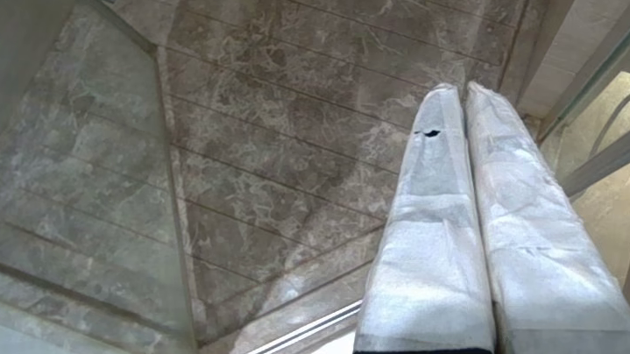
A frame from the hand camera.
**The surface at (575, 65) and the surface at (233, 102): which is further from the camera?**
The surface at (233, 102)

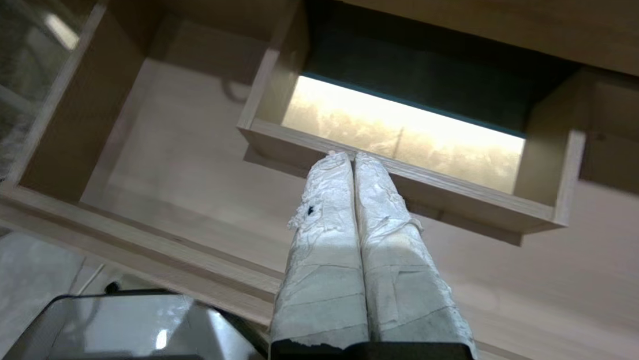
**The surface at (619, 255) and the surface at (320, 54): which is further from the camera?**
The surface at (320, 54)

